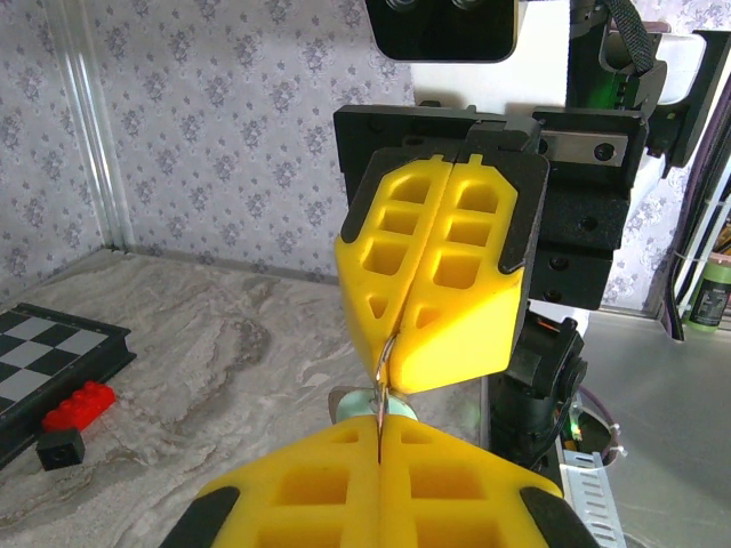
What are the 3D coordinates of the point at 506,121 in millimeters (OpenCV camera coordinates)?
(42, -48, 140)

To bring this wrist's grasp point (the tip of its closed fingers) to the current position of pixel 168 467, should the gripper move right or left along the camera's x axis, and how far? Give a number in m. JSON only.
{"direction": "left", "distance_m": 0.201}

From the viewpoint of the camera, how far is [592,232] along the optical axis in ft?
0.500

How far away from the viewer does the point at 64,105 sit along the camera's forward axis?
76.5 centimetres

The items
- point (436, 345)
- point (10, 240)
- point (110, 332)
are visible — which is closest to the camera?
point (436, 345)

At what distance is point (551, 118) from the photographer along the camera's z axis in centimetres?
14.5

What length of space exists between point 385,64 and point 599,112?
23.48 inches

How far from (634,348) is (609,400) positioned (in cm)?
14.3

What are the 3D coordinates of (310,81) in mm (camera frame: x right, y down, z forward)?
(-97, -306, 708)

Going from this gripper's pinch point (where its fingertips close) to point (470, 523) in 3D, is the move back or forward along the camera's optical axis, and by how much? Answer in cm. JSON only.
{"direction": "back", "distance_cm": 3.5}

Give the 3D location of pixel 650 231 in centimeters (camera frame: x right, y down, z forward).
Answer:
(43.6, -6.8, 69.3)

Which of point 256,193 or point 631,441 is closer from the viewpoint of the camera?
point 631,441

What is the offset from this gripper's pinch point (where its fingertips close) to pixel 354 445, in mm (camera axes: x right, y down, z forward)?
(-4, -6, -17)

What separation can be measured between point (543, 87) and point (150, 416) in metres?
0.511

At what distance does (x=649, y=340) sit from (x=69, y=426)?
0.770m

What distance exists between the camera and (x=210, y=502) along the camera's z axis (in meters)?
0.061

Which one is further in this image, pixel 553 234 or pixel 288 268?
pixel 288 268

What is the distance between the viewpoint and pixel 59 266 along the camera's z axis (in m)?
0.802

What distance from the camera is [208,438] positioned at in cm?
47.2

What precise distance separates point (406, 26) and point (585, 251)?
0.313 feet

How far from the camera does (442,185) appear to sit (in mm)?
125

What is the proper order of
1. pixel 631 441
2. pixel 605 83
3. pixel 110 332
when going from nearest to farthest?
pixel 605 83
pixel 631 441
pixel 110 332

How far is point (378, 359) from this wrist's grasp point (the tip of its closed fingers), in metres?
0.019

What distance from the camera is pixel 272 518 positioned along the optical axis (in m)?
0.058

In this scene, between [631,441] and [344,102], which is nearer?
[631,441]

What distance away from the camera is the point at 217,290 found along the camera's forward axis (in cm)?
74.0

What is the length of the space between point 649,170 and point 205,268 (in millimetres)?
684
